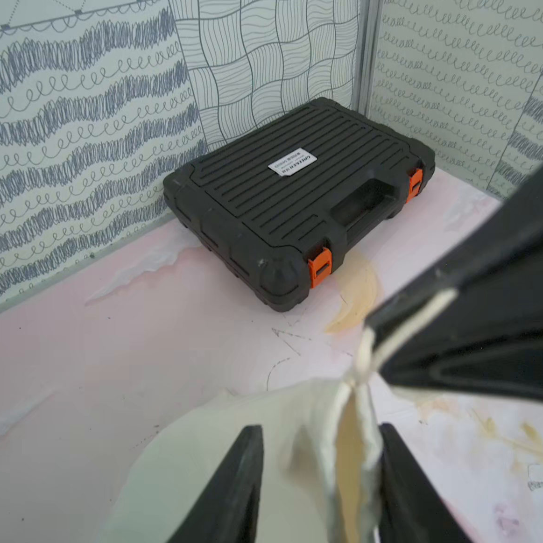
- Robot, is the orange latch @ (321, 264) under 500 mm from your finger tips?
- Yes.
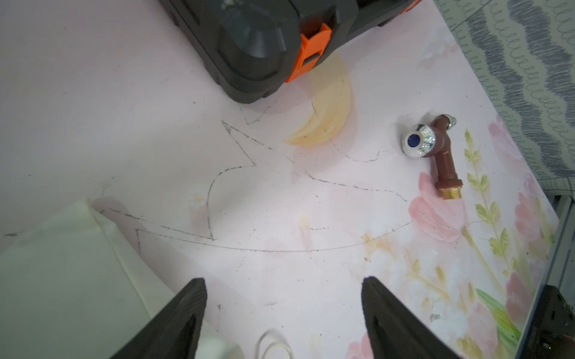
- Robot, is the orange latch @ (314, 45) under 82 mm from your finger tips?
- No.
